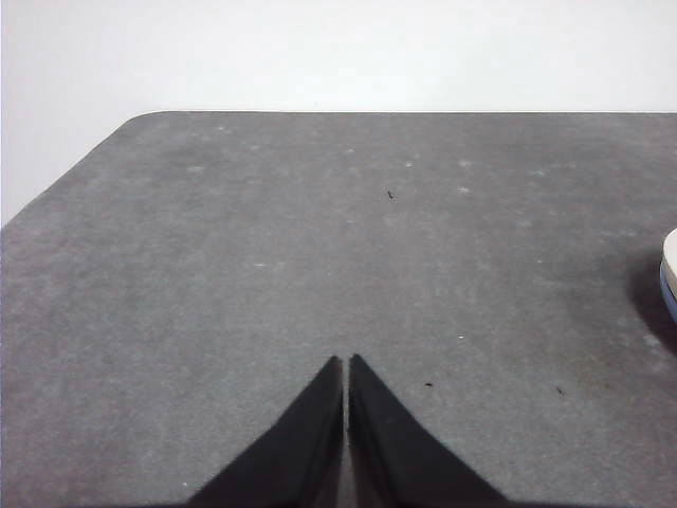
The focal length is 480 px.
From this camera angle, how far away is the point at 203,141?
596 mm

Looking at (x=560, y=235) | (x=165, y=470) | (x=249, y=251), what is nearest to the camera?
(x=165, y=470)

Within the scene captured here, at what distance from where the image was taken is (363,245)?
395 mm

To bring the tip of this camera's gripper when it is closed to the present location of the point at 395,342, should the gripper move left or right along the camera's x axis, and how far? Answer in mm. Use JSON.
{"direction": "right", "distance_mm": 29}

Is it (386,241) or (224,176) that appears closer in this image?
(386,241)

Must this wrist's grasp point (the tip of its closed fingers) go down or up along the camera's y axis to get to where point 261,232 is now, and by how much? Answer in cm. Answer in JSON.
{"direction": "up", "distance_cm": 4.9}

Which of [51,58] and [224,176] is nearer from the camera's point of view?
[224,176]

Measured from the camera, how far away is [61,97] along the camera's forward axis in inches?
26.48

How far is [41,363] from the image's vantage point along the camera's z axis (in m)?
0.280

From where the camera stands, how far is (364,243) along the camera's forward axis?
39.7 cm

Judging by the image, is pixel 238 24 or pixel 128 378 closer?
pixel 128 378

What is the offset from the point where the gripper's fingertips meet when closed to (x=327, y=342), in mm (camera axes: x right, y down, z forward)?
(-13, 25, 175)

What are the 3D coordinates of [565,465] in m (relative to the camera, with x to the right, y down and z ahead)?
(0.104, 0.100, 0.230)

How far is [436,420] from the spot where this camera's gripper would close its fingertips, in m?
0.146

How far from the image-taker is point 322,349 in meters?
0.293

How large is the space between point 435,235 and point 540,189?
0.500 ft

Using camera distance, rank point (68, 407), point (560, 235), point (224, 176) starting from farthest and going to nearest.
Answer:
1. point (224, 176)
2. point (560, 235)
3. point (68, 407)

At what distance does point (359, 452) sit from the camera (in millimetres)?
104

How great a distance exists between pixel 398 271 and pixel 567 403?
0.148 metres

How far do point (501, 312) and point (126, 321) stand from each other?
248mm

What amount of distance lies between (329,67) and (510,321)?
479mm

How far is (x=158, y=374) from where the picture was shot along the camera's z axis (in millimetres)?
275

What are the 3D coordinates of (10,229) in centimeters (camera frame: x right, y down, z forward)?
(-28.5, -2.2, 40.9)

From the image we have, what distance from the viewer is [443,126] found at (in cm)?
65.7

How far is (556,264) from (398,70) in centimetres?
40.5

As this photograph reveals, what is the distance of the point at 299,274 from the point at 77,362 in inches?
5.98

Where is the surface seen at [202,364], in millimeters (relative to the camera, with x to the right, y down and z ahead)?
(-84, 64, 281)
